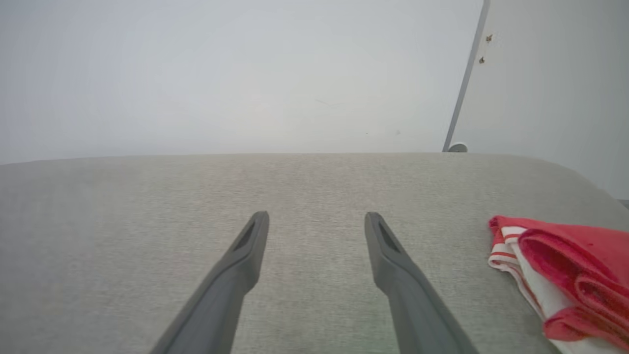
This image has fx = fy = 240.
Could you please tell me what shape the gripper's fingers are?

They are long and narrow toward their rounded tips.

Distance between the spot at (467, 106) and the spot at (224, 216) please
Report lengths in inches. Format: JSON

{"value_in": 19.3}

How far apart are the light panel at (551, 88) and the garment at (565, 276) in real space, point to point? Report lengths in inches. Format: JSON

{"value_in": 19.7}

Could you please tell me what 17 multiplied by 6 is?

It is 102

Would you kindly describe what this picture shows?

Dark gripper fingers reach over a plain grey surface with a folded red and white cloth at the right and pale panels behind.

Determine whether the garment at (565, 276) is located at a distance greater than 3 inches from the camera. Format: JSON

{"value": true}

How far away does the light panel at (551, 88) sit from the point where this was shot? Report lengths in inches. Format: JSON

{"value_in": 17.8}

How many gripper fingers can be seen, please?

Two fingers

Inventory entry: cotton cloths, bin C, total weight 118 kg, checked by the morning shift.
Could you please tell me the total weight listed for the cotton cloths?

The listed total weight is 118 kg.

